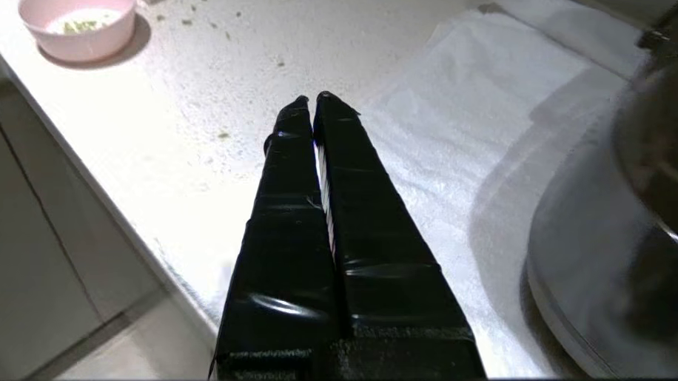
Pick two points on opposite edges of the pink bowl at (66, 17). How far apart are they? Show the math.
Actual span ≈ 12.0 cm
Edges: (21, 17), (134, 17)
Span in the image = 134 − 21 = 113 px
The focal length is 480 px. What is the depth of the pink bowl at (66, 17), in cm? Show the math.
Depth = focal length × actual span / span in the image = 480 × 12.0 / 113 = 51.0 cm
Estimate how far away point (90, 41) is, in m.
0.48
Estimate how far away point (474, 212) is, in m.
0.40
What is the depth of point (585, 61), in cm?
53.7
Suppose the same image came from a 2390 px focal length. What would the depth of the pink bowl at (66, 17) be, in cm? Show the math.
Depth = focal length × actual span / span in the image = 2390 × 12.0 / 113 = 253.8 cm
